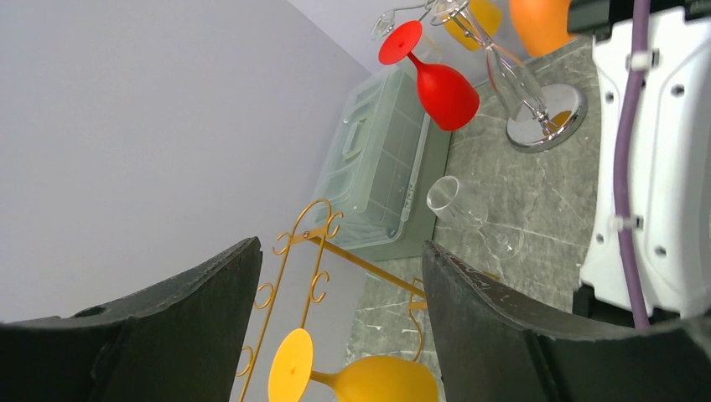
Input: Please tell me the depth of pixel (183, 341) as seen from the camera. Give it in cm. Round it. Return JSON.
Output: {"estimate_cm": 8}
Input: What's the range from the camera to pixel (77, 233), in cm? Round it. Return JSON.
Output: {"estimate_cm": 58}
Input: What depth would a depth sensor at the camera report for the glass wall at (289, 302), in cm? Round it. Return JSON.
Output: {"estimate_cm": null}
